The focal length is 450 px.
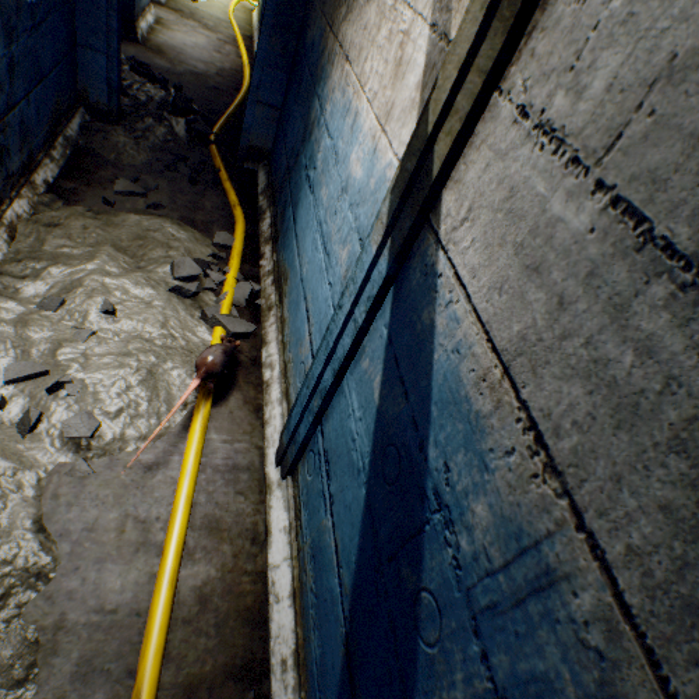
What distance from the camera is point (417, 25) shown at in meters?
1.48

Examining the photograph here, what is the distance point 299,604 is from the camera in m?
1.77

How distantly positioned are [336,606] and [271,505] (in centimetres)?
77

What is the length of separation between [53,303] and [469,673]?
8.49 feet

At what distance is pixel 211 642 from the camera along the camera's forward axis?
172 cm

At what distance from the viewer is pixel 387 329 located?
1374mm

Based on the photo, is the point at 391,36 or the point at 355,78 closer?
the point at 391,36

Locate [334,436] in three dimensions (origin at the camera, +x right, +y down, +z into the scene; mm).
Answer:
(-57, 327, 1681)

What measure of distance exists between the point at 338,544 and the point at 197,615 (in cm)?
75

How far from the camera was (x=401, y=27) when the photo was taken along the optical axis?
1.62 metres

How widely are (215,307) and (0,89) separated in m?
1.64

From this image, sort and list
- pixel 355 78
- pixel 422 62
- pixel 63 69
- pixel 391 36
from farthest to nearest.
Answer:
pixel 63 69, pixel 355 78, pixel 391 36, pixel 422 62

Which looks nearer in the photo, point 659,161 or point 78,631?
point 659,161

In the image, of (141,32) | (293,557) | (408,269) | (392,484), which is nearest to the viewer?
(392,484)

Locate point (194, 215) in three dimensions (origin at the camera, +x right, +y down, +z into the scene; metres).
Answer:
(-1.27, -1.10, 3.68)

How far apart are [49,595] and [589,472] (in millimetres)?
1919

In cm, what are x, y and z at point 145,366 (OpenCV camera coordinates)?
(-107, 9, 236)

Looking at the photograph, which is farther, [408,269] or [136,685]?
[136,685]

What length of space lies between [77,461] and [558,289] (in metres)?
2.11

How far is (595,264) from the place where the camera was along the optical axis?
2.29 feet

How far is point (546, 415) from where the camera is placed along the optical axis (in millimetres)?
746

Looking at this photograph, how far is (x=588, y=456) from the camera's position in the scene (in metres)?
0.66

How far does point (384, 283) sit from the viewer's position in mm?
1371
